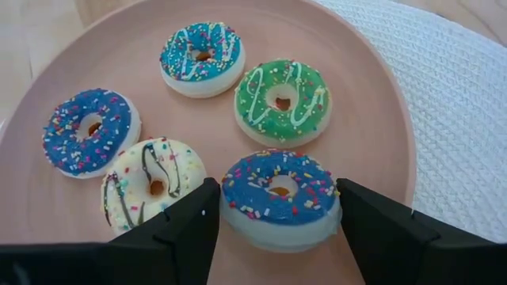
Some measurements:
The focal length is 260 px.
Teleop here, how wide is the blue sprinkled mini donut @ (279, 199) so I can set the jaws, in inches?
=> Around 1.8 in, I'd say.
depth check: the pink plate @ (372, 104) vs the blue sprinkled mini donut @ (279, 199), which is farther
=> I'd go with the pink plate.
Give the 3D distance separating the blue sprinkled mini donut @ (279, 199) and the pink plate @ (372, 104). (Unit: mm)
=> Looks like 69 mm.
